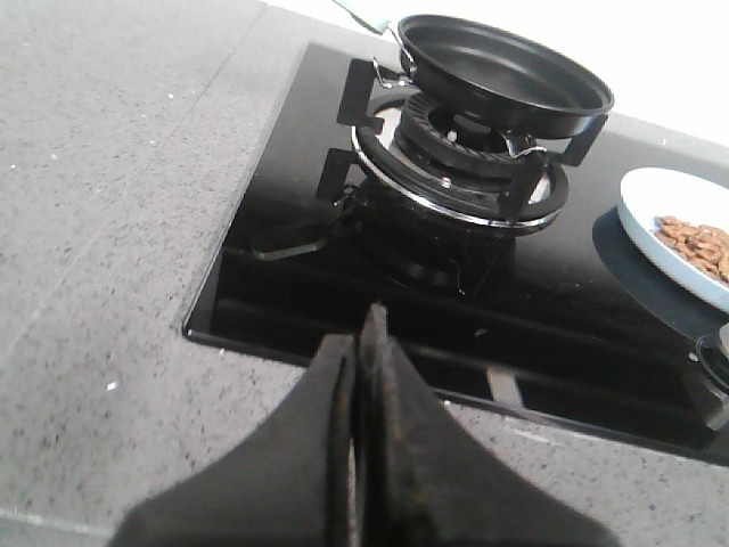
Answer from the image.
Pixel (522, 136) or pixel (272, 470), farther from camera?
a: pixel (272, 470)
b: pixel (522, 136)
b
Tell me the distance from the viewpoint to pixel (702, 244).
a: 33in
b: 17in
b
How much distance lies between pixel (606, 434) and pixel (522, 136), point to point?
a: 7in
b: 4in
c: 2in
a
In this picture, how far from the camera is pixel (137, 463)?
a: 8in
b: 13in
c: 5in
a
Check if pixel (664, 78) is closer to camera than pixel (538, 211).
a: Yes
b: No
b
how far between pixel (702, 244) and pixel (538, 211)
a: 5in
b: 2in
a
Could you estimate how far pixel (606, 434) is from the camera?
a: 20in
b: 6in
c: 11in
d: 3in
c
